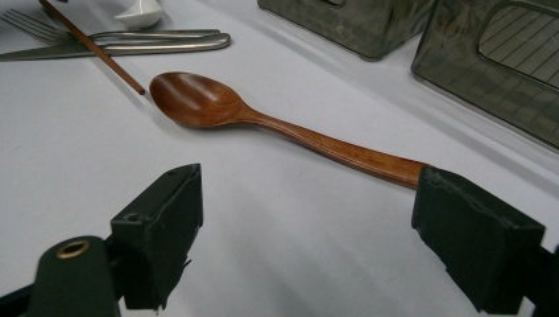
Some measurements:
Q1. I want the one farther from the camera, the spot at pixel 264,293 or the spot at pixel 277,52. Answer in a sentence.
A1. Of the two, the spot at pixel 264,293 and the spot at pixel 277,52, the farther is the spot at pixel 277,52.

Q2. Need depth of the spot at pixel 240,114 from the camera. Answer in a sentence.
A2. In this image, the depth of the spot at pixel 240,114 is roughly 17.7 centimetres.

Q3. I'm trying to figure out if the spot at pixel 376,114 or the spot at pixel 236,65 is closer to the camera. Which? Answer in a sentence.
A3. Comparing the spot at pixel 376,114 and the spot at pixel 236,65, the smaller distance from the camera belongs to the spot at pixel 376,114.

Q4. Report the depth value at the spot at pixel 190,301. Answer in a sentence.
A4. Relative to the camera, the spot at pixel 190,301 sits at a depth of 12.2 centimetres.

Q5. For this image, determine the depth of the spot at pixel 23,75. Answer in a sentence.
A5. The camera is separated from the spot at pixel 23,75 by 24.0 centimetres.

